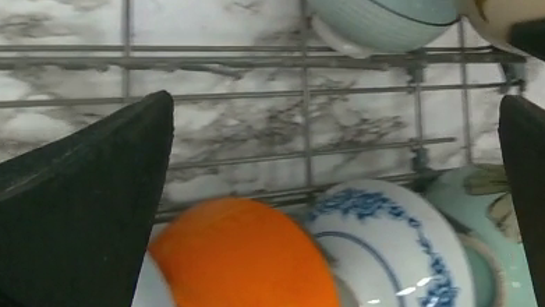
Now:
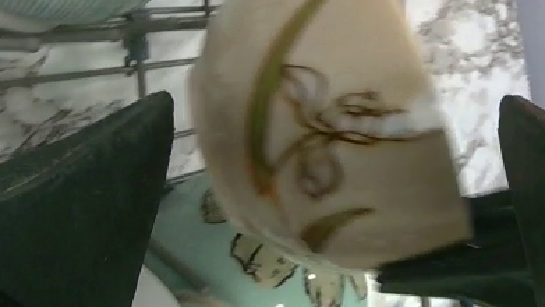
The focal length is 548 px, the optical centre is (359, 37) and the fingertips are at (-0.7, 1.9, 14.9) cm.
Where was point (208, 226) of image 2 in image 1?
[470, 197]
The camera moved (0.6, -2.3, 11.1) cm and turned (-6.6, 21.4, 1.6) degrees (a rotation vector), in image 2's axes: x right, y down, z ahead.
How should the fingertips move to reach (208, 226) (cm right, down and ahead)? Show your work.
Match in image 1: (470, 197)
Lens distortion: small
With the camera's turn undone = (470, 197) rotated by (6.6, -21.4, -1.6) degrees = (266, 129)
Parallax in y = 129 - 226 = -97 px
Pixels from centre = 129 - 37 = 92 px
Depth = (focal length * move down - pixels from centre * move ahead) / parallax = (548 * (-2.3) - 92 * 11.1) / (-97) = (-1260.4 - 1021.2) / (-97) = -2281.6 / (-97) = 23.5 cm
Right of the camera = (x - centre x) * depth / focal length = (208 - 359) * 23.5 / 548 = -6.5 cm
Down from the camera = (y - centre y) * depth / focal length = (226 - 37) * 23.5 / 548 = 8.1 cm
From the fingertips = (right, down, depth) - fingertips = (-6.5, 8.1, 23.5) - (-0.7, 1.9, 14.9) = (-5.8, 6.2, 8.6) cm
Is that point where the fingertips would close? no
